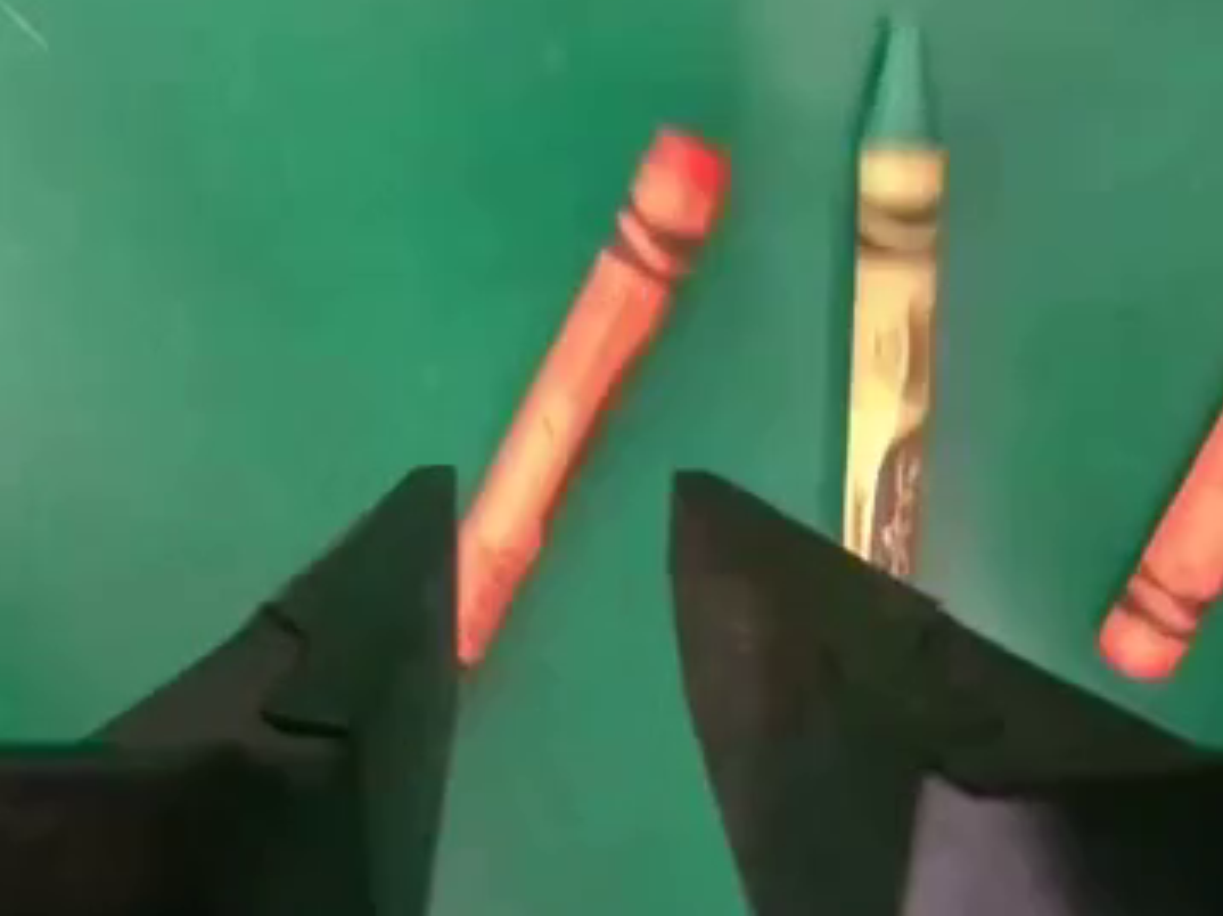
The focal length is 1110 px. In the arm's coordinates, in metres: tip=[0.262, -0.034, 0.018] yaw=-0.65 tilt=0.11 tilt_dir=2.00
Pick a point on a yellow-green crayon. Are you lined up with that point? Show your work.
Yellow-green crayon: at (893, 295)
Spot straight below the gripper: (572, 443)
Gap right in the picture ≈ 0.034 m
Gap up in the picture ≈ 0.018 m
Picture right, in the arm's axes = (cos(yaw), sin(yaw)) = (cos(-0.65), sin(-0.65)) = (0.796, -0.605)
Picture up, in the arm's axes = (-sin(yaw), cos(yaw)) = (0.605, 0.796)
Move = gap right × picture right + gap up × picture up = 0.034 × (0.796, -0.605) + 0.018 × (0.605, 0.796) = (0.038, -0.006) m
New position = tip + move = (0.262, -0.034) + (0.038, -0.006) = (0.300, -0.040) m
Distance to move = √(0.038² + (-0.006)²) = 0.038 m
Lined up (within 0.02 m)? 0.038 ≥ 0.02, so no
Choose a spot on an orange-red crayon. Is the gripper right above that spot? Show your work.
Orange-red crayon: at (602, 333)
Spot straight below the gripper: (572, 443)
Gap right in the picture ≈ 0.003 m
Gap up in the picture ≈ 0.014 m
Picture right, in the arm's axes = (cos(yaw), sin(yaw)) = (cos(-0.65), sin(-0.65)) = (0.796, -0.605)
Picture up, in the arm's axes = (-sin(yaw), cos(yaw)) = (0.605, 0.796)
Move = gap right × picture right + gap up × picture up = 0.003 × (0.796, -0.605) + 0.014 × (0.605, 0.796) = (0.011, 0.009) m
New position = tip + move = (0.262, -0.034) + (0.011, 0.009) = (0.273, -0.025) m
Distance to move = √(0.011² + 0.009²) = 0.014 m
Lined up (within 0.02 m)? 0.014 < 0.02, so yes
